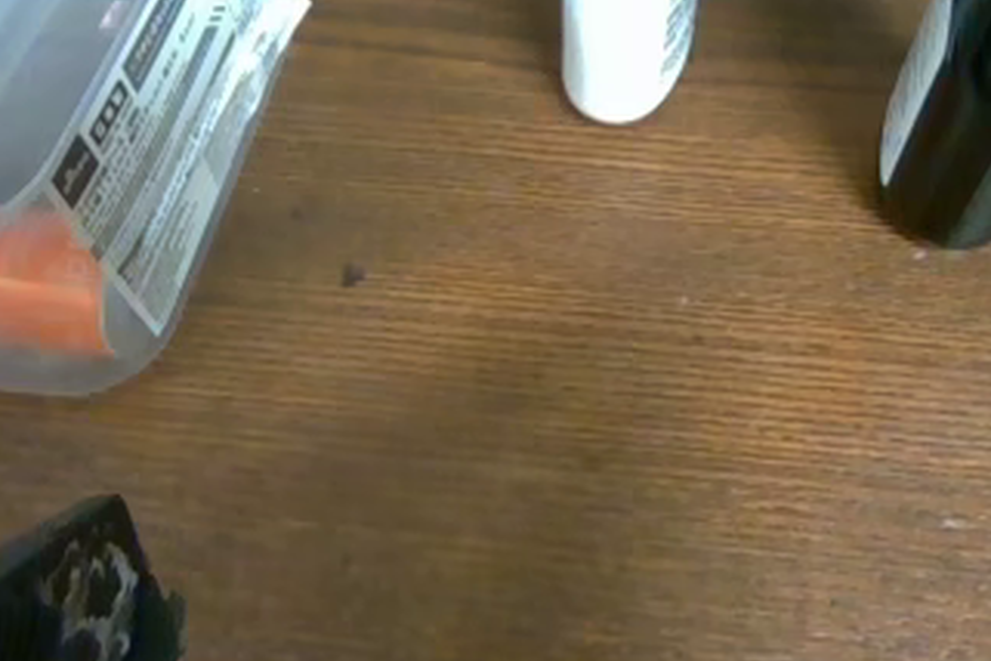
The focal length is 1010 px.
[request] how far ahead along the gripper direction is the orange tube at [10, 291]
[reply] Around 3.4 inches forward.
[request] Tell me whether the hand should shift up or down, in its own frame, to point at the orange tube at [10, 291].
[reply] The gripper should go down.
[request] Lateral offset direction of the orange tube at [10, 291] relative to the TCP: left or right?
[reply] I'm going with left.
